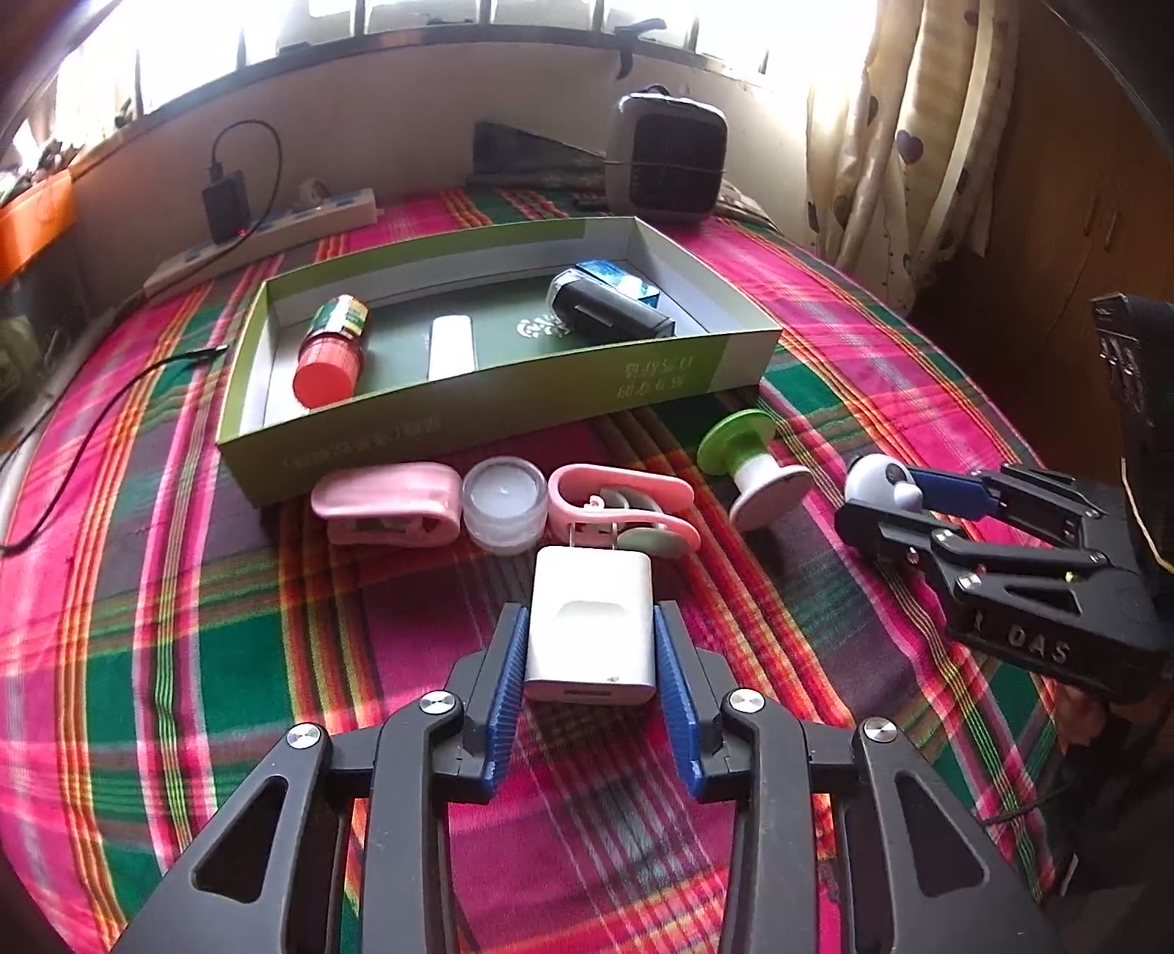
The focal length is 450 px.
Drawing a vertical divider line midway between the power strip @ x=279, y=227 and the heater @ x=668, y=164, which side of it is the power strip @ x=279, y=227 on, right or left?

left

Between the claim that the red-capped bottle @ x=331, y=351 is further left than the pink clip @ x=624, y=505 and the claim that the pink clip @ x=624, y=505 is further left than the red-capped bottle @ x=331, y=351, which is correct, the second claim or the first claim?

the first claim

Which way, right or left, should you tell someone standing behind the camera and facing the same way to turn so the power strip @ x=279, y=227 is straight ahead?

left

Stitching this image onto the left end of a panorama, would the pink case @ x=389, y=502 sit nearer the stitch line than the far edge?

no

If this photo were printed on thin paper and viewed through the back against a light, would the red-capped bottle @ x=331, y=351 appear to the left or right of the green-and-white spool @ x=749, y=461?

right

